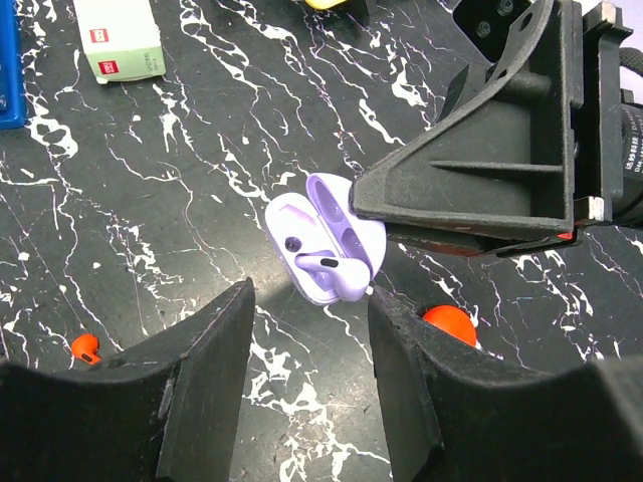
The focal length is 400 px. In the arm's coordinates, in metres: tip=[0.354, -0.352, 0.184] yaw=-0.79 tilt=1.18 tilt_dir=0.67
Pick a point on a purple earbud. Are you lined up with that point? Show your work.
Purple earbud: at (349, 271)
Spot straight below the gripper: (305, 296)
Error right in the image: about 0.013 m
Error up in the image: about 0.007 m
Image right, in the arm's axes = (cos(yaw), sin(yaw)) = (cos(-0.79), sin(-0.79)) = (0.704, -0.710)
Image up, in the arm's axes = (-sin(yaw), cos(yaw)) = (0.710, 0.704)
Move = error right * image right + error up * image up = 0.013 * (0.704, -0.710) + 0.007 * (0.710, 0.704) = (0.014, -0.004) m
New position = tip + move = (0.354, -0.352) + (0.014, -0.004) = (0.368, -0.356) m
Length of the move = sqrt(0.014^2 + (-0.004)^2) = 0.015 m
Lined up (within 0.02 m)? 0.015 < 0.02, so yes
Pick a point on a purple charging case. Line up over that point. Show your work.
Purple charging case: at (317, 225)
Spot straight below the gripper: (305, 296)
Error right in the image: about 0.004 m
Error up in the image: about 0.028 m
Image right, in the arm's axes = (cos(yaw), sin(yaw)) = (cos(-0.79), sin(-0.79)) = (0.704, -0.710)
Image up, in the arm's axes = (-sin(yaw), cos(yaw)) = (0.710, 0.704)
Move = error right * image right + error up * image up = 0.004 * (0.704, -0.710) + 0.028 * (0.710, 0.704) = (0.023, 0.017) m
New position = tip + move = (0.354, -0.352) + (0.023, 0.017) = (0.377, -0.335) m
Length of the move = sqrt(0.023^2 + 0.017^2) = 0.029 m
Lined up before the move (within 0.02 m)? 0.029 >= 0.02, so no
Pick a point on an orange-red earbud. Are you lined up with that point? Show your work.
Orange-red earbud: at (85, 345)
Spot straight below the gripper: (305, 296)
Error right in the image: about -0.118 m
Error up in the image: about -0.015 m
Image right, in the arm's axes = (cos(yaw), sin(yaw)) = (cos(-0.79), sin(-0.79)) = (0.704, -0.710)
Image up, in the arm's axes = (-sin(yaw), cos(yaw)) = (0.710, 0.704)
Move = error right * image right + error up * image up = -0.118 * (0.704, -0.710) + (-0.015) * (0.710, 0.704) = (-0.094, 0.073) m
New position = tip + move = (0.354, -0.352) + (-0.094, 0.073) = (0.260, -0.279) m
Length of the move = sqrt((-0.094)^2 + 0.073^2) = 0.119 m
Lined up (within 0.02 m)? 0.119 >= 0.02, so no
